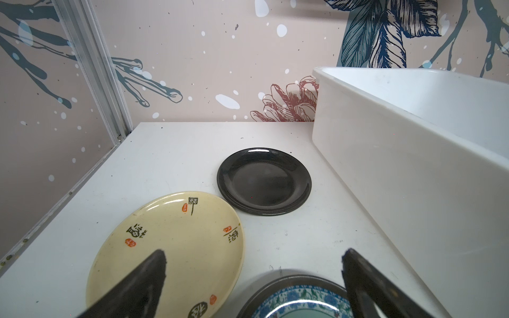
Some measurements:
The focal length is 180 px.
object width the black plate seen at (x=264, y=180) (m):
0.146
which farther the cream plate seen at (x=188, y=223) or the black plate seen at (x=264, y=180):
black plate
